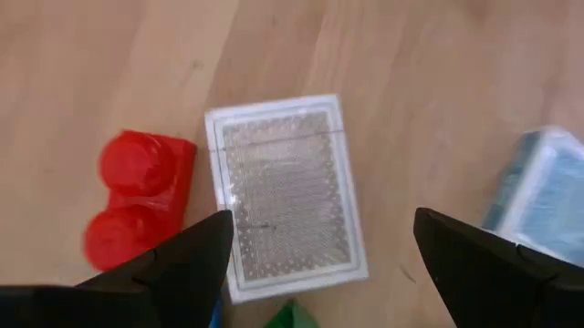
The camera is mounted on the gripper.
[INFO] TCP aim correction toward the red brick at (138,197): Left 73 mm, then up 3 mm
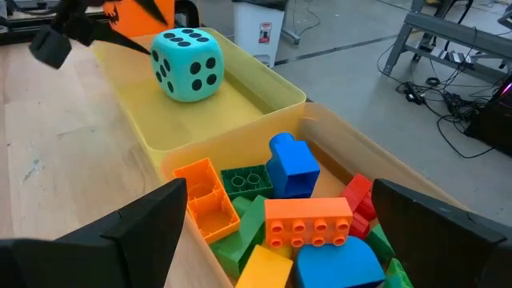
[INFO] TCP aim correction toward the cyan die at (187,65): Left 103 mm, then up 35 mm
